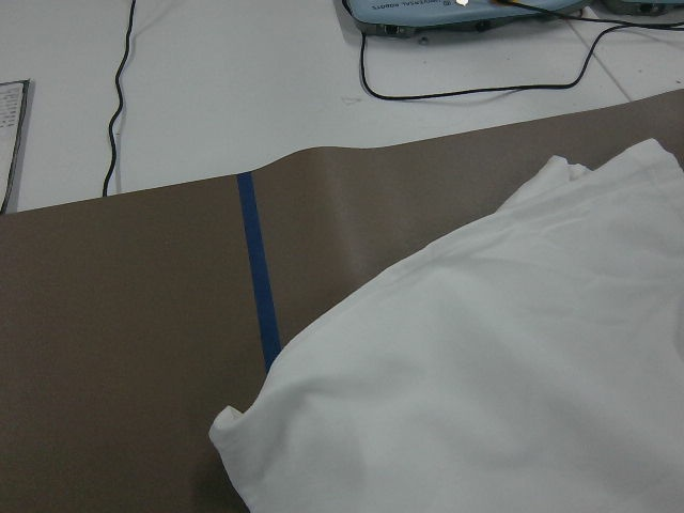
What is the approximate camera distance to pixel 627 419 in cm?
25.1

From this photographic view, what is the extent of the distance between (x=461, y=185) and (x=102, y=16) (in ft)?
1.817

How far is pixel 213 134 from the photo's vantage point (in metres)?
0.516

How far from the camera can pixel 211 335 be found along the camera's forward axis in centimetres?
28.2

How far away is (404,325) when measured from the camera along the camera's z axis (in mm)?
272

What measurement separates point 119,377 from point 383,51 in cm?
47.0

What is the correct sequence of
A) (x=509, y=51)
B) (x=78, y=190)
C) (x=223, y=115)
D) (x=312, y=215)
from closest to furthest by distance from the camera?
1. (x=312, y=215)
2. (x=78, y=190)
3. (x=223, y=115)
4. (x=509, y=51)

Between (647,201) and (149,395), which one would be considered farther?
(647,201)

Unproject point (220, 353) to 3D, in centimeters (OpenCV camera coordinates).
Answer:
(-6.8, 5.2, 27.5)

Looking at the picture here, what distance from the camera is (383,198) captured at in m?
0.332

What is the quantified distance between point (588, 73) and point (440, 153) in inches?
12.44

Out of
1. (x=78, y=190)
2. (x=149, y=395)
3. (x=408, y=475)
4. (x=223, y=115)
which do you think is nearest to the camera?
(x=408, y=475)

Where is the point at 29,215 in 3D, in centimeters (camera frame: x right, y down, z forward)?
(-20.9, -2.9, 33.1)

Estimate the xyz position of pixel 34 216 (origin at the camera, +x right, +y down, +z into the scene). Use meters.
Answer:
(-0.205, -0.029, 0.330)

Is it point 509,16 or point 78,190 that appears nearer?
point 78,190

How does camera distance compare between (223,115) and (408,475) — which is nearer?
(408,475)

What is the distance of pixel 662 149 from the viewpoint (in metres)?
0.339

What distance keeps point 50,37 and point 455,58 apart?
495mm

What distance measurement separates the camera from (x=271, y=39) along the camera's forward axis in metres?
0.600

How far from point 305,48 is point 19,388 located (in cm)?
47.1

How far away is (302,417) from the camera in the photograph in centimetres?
23.9

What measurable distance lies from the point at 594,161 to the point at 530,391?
0.587 ft

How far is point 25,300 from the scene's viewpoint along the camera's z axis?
0.971ft
